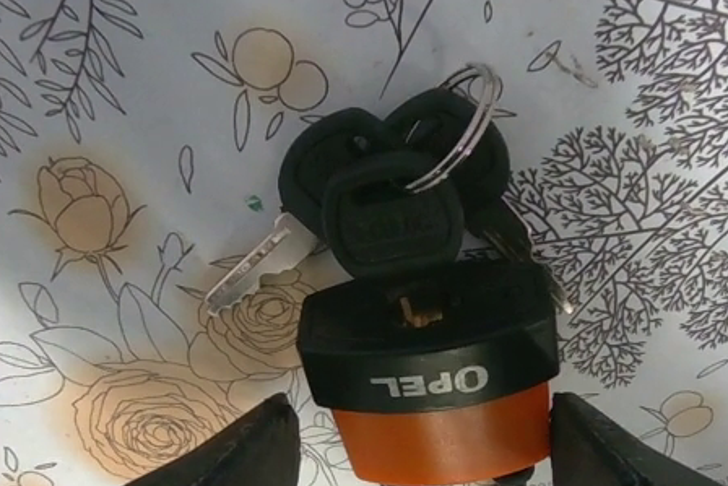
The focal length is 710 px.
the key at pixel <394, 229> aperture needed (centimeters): 2.2
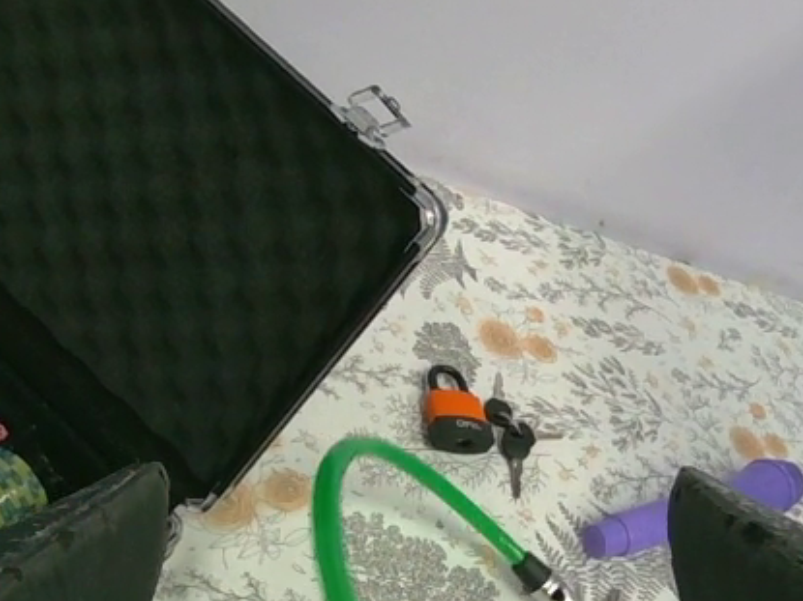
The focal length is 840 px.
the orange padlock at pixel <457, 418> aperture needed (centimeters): 4.5
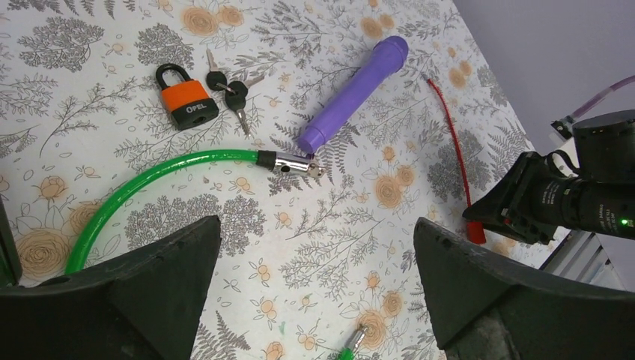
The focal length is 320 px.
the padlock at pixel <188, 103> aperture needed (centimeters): 4.3
